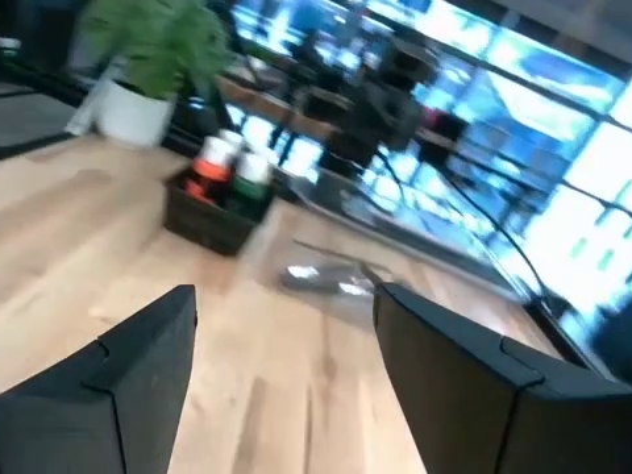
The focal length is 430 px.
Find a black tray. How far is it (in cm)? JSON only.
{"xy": [211, 225], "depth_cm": 43.9}
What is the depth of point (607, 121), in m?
3.140
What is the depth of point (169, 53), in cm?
49.3
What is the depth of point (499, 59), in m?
3.066
